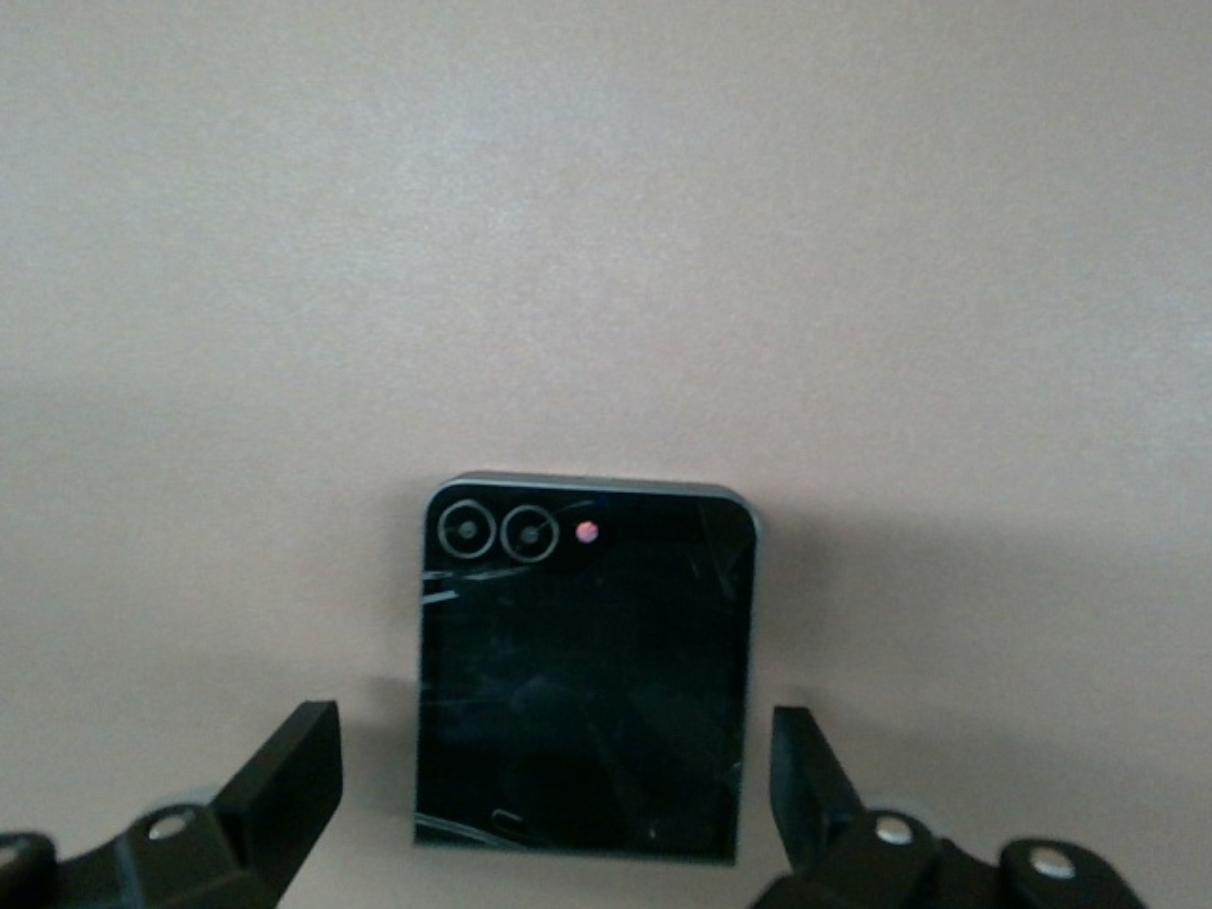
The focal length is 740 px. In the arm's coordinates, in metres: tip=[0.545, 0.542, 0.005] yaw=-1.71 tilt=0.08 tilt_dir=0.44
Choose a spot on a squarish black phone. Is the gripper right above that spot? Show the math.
Squarish black phone: pixel (582, 667)
Where the gripper would land: (562, 724)
Offset right in the image ≈ 0.005 m
Offset up in the image ≈ 0.014 m
Image right, in the arm's axes = (cos(yaw), sin(yaw)) = (cos(-1.71), sin(-1.71)) = (-0.139, -0.990)
Image up, in the arm's axes = (-sin(yaw), cos(yaw)) = (0.990, -0.139)
Move = offset right × image right + offset up × image up = 0.005 × (-0.139, -0.990) + 0.014 × (0.990, -0.139) = (0.013, -0.007) m
Goal = tip + move = (0.545, 0.542) + (0.013, -0.007) = (0.558, 0.535) m
Length of the move = √(0.013² + (-0.007)²) = 0.015 m
Lined up (within 0.02 m)? 0.015 < 0.02, so yes
